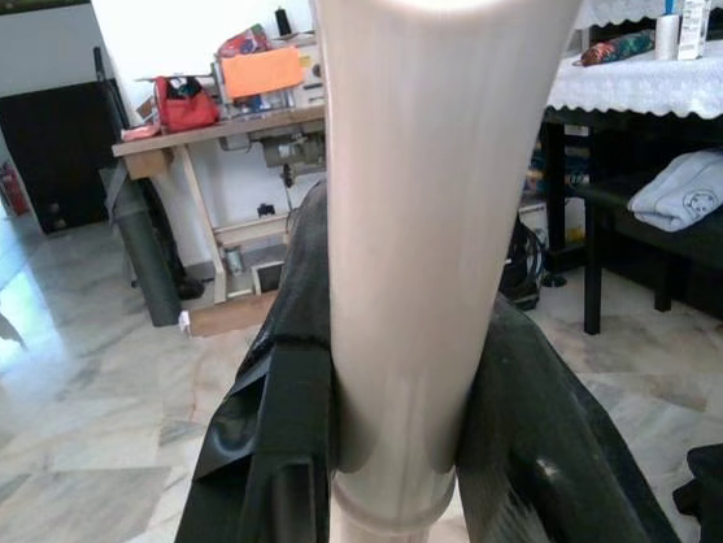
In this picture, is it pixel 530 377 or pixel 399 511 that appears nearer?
pixel 530 377

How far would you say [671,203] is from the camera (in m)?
1.03

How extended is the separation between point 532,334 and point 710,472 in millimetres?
906

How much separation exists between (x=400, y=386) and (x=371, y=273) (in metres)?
0.02

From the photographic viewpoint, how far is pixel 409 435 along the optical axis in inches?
2.95

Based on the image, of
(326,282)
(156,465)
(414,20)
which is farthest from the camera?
(156,465)

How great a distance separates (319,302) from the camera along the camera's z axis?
75 millimetres

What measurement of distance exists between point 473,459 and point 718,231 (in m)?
1.11

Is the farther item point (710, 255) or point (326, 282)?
point (710, 255)

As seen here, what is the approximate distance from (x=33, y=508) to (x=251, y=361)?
142.3 cm

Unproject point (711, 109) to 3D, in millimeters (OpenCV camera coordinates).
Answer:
(663, -306, 1002)

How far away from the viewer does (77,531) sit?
1102 mm

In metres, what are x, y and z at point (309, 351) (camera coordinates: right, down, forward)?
(-0.007, 0.011, 0.070)

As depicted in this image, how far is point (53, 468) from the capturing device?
129.5 cm

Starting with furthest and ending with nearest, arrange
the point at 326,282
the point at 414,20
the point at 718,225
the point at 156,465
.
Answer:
the point at 156,465 → the point at 718,225 → the point at 326,282 → the point at 414,20

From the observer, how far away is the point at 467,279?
2.38 inches

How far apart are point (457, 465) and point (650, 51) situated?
4.775 ft

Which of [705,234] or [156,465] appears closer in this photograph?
[705,234]

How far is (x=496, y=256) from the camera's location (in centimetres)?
6.2

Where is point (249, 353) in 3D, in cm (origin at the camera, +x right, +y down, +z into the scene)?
(-1.6, 1.2, 7.6)

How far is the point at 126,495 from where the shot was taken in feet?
3.86

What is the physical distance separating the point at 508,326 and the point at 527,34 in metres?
0.04

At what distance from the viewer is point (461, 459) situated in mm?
78
